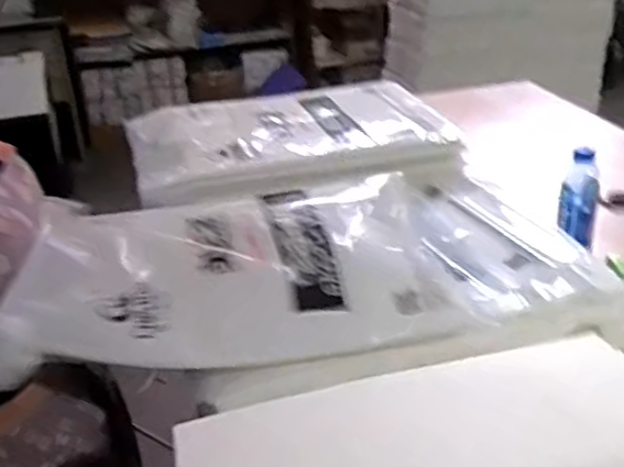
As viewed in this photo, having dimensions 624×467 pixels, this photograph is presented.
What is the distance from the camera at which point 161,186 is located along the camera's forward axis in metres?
1.257

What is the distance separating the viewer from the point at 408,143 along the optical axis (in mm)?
1336

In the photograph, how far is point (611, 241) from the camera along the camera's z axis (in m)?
1.368

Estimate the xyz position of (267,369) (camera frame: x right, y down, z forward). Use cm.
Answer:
(-5.3, 16.7, 87.1)

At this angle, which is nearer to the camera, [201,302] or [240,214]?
[201,302]

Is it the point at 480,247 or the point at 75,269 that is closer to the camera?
the point at 75,269

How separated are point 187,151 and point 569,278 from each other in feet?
2.521

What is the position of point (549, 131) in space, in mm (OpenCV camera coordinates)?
(617, -267, 1776)

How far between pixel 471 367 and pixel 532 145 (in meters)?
1.033

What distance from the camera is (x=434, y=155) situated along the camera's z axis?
132.0 centimetres

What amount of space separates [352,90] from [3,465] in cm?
103.9

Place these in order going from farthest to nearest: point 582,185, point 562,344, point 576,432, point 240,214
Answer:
point 582,185, point 240,214, point 562,344, point 576,432

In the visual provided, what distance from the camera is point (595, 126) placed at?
5.975 ft

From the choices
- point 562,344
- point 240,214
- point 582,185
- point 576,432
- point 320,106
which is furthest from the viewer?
point 320,106

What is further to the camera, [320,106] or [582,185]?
[320,106]

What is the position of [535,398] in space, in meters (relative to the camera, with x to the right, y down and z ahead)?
(0.241, 0.178, 0.737)

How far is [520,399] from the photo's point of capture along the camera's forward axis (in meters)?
0.739

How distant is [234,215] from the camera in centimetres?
102.4

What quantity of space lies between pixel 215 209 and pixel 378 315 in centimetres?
29.2

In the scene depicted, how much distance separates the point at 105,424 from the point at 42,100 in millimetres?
1801

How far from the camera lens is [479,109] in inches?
75.67

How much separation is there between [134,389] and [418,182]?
1.987ft

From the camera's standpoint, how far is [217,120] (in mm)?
1470
